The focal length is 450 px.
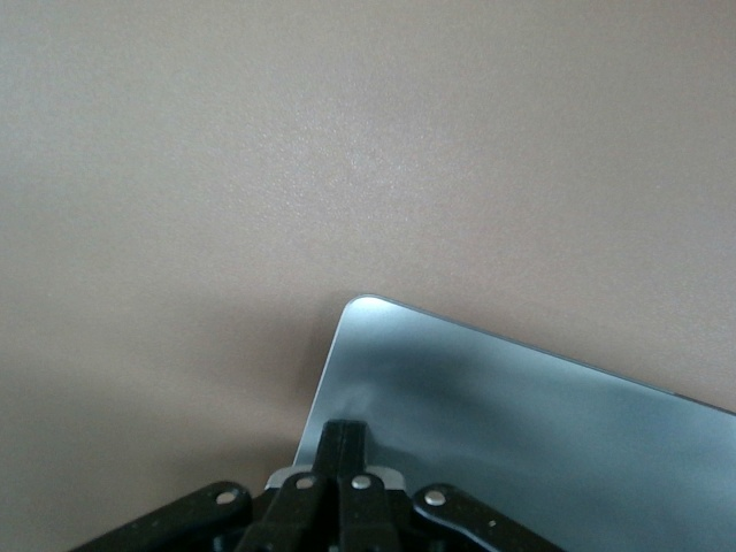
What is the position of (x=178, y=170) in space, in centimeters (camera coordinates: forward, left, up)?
(16.5, 7.2, 4.1)

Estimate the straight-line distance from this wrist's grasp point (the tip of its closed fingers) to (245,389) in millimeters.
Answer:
43

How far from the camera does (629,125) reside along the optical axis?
16.3cm

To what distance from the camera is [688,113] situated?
0.535 ft

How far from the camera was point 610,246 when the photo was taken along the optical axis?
165mm

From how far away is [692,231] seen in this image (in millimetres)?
165

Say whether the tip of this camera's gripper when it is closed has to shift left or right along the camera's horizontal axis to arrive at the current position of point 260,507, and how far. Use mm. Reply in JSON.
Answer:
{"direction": "left", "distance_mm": 18}

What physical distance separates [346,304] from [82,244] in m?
0.103

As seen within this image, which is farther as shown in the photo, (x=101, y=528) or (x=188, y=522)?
(x=101, y=528)

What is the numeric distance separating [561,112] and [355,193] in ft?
0.268

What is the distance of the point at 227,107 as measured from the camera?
0.164m

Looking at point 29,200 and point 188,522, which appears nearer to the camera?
point 188,522

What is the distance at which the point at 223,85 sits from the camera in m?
0.164

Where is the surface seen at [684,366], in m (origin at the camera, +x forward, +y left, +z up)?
(0.167, -0.118, -0.032)

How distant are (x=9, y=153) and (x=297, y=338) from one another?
0.128 m

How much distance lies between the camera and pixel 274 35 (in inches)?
6.42

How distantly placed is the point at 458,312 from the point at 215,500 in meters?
0.101

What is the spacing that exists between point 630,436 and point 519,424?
0.136 feet

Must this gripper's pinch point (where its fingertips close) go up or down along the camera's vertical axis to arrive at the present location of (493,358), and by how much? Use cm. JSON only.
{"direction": "up", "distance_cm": 3.4}

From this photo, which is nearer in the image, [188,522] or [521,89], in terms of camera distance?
[188,522]

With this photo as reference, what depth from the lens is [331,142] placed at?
0.164m

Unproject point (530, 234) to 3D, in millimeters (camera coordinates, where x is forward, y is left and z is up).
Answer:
(165, -59, 17)

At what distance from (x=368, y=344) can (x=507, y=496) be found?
0.076 meters

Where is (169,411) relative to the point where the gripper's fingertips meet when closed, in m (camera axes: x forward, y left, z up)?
(0.005, 0.067, 0.013)

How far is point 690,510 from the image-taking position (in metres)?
0.163
